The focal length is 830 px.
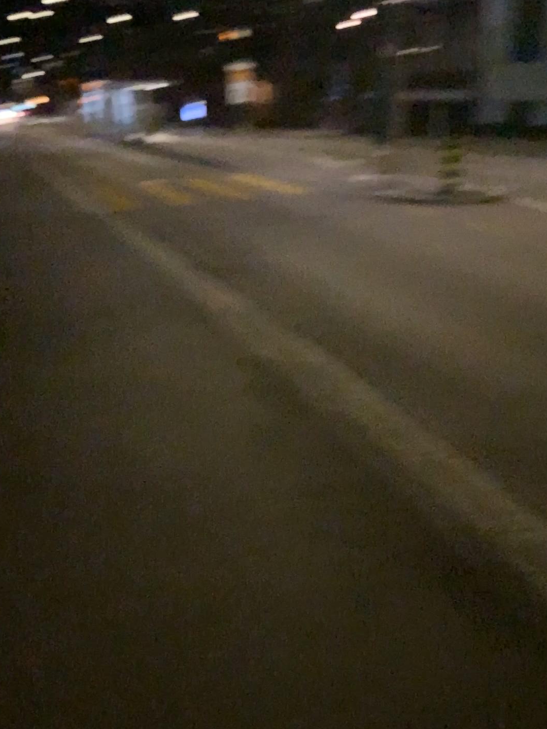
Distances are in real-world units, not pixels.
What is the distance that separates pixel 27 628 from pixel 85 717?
454mm

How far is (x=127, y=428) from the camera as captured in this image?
4.12 meters

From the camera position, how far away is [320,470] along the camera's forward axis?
3.73 meters

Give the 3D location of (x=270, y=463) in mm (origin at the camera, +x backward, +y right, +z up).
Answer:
(-3797, -14, -453)

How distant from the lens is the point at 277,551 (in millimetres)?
2988

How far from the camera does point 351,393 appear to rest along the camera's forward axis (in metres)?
4.85

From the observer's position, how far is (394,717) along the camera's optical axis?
2147 mm

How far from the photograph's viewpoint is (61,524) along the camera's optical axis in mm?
3124

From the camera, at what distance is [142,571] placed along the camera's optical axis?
111 inches

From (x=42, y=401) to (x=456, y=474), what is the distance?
86.1 inches

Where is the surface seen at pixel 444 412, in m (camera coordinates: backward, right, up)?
(-4.61, 0.95, -0.27)

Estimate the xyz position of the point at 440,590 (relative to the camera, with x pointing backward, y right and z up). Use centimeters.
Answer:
(-275, 56, -76)

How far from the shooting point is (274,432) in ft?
13.7

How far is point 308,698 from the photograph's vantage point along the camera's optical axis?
2214mm

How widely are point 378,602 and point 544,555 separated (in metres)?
0.79
